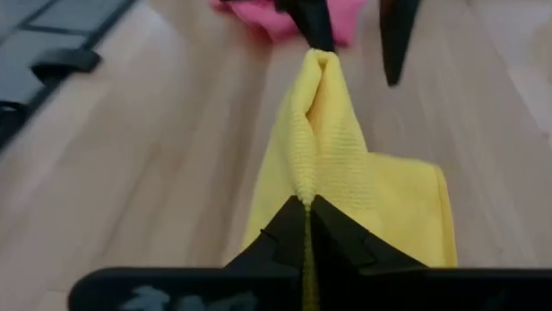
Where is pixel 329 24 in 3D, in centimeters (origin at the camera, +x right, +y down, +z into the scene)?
(3.3, -8.0, 17.7)

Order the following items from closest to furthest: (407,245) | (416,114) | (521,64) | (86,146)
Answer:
(407,245) → (86,146) → (416,114) → (521,64)

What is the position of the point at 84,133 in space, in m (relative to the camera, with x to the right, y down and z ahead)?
(-0.151, -0.018, 0.229)

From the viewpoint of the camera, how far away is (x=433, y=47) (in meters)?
0.31

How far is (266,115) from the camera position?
0.800ft

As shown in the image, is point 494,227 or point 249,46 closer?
point 494,227

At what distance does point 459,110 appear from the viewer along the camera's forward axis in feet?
0.82

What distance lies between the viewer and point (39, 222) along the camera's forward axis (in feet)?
0.60

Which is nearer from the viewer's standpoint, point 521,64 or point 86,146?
point 86,146

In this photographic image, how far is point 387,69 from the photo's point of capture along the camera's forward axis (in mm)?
185

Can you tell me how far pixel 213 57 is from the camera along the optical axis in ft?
0.96

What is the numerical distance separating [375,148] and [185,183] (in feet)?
0.47

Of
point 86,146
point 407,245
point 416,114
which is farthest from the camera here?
point 416,114

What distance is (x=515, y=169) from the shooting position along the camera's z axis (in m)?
0.21

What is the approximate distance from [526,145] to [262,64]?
235mm

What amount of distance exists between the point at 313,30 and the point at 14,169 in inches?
9.00

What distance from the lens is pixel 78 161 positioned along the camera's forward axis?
21.2cm

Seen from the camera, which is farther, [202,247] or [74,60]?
[74,60]

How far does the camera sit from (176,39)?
1.023ft

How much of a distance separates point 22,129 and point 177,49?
151 mm

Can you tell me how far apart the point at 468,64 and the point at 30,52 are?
440 millimetres

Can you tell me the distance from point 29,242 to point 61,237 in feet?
0.06

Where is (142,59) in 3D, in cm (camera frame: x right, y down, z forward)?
(-13.3, -9.5, 28.9)
